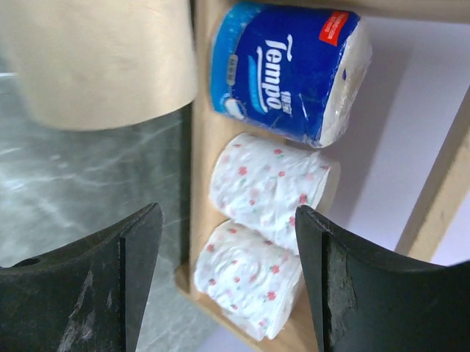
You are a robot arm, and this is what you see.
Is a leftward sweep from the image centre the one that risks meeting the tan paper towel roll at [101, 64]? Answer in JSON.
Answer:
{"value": "yes"}
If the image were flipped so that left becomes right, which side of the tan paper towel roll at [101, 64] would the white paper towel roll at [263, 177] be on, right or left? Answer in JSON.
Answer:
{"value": "left"}
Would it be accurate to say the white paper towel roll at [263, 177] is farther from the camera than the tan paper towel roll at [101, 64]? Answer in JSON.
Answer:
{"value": "yes"}
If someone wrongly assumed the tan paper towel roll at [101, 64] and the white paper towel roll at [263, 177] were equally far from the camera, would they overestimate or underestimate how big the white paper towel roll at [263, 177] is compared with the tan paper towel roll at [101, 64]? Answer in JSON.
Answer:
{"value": "underestimate"}
